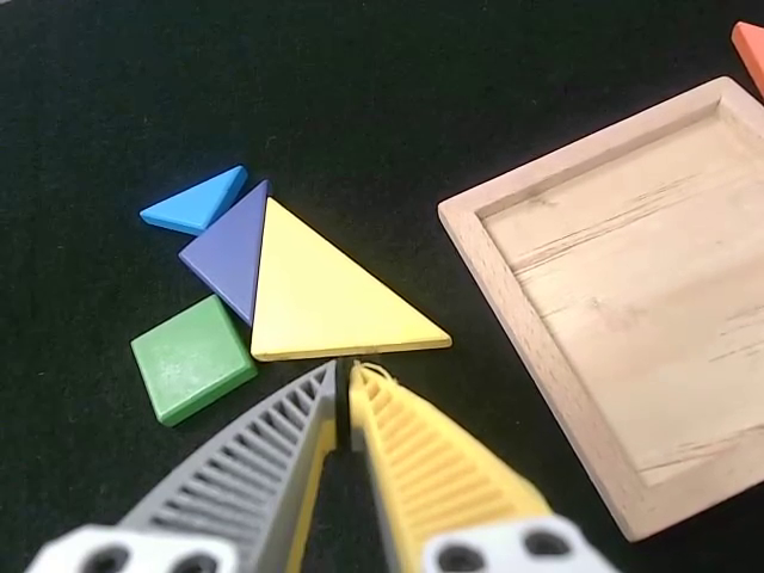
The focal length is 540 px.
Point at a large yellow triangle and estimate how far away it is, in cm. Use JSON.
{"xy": [324, 305], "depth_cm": 18.1}
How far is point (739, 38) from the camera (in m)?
0.201
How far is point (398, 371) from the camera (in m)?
0.172
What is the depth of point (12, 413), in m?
0.195
